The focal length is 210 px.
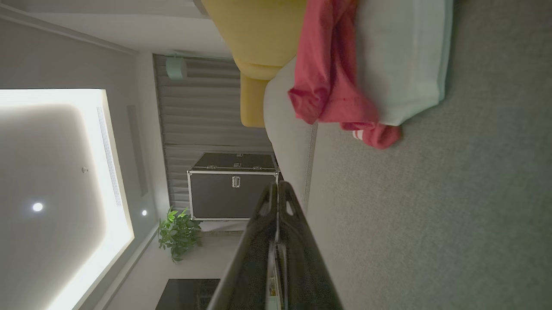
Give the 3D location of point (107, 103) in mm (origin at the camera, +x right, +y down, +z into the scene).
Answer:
(-2077, -844, 2549)

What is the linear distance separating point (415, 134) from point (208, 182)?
279.8 cm

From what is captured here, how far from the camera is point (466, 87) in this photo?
0.114m

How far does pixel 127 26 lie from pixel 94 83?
1081 millimetres

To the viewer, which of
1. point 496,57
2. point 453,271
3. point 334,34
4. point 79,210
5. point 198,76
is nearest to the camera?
point 496,57

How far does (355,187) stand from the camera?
226mm

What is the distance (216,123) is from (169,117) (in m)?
0.785

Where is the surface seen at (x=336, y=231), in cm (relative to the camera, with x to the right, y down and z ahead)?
(7.6, 7.5, 26.9)

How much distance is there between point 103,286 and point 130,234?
0.762 meters

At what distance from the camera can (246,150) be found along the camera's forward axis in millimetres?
3805

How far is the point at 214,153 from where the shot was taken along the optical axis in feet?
11.513

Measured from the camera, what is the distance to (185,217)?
339.1 centimetres

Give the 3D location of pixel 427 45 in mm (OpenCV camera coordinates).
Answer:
(92, -77, 125)

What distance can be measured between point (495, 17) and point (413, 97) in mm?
52

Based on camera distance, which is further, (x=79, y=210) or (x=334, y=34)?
(x=79, y=210)

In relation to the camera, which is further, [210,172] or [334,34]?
[210,172]

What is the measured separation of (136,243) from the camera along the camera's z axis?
3351 mm

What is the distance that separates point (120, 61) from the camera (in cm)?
281.9

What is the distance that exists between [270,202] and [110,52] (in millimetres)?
3645

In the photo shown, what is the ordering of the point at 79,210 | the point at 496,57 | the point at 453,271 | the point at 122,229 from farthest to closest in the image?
1. the point at 122,229
2. the point at 79,210
3. the point at 453,271
4. the point at 496,57

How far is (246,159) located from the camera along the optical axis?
128.70 inches

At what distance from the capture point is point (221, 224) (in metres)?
4.030

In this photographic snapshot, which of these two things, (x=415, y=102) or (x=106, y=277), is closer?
(x=415, y=102)
